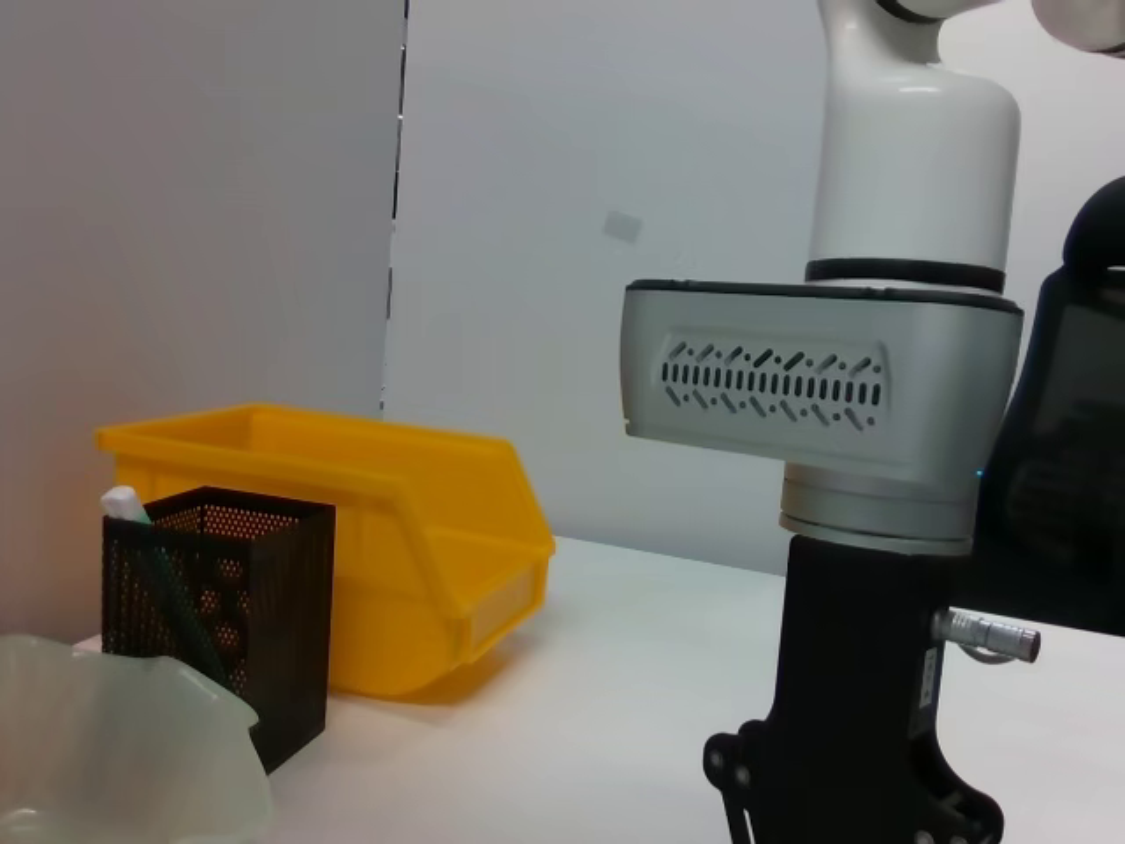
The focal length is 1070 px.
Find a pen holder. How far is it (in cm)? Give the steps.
Location: (220, 616)
Endpoints: (101, 623), (330, 633)
Apparent span = sqrt((330 - 101)^2 + (633 - 623)^2) = 229 px
Physical span ≈ 9.7 cm
Distance from the camera = focal length * physical span / apparent span = 1070 * 9.7 / 229 = 45.3 cm
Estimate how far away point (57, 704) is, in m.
0.430
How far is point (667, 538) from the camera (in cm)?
89.7
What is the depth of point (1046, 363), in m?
2.197
